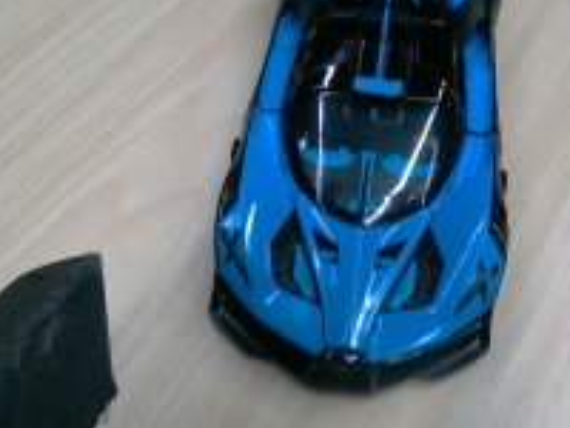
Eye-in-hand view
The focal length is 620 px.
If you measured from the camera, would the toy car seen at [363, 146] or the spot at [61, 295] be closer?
the spot at [61, 295]

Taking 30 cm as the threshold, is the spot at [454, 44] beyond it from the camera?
no

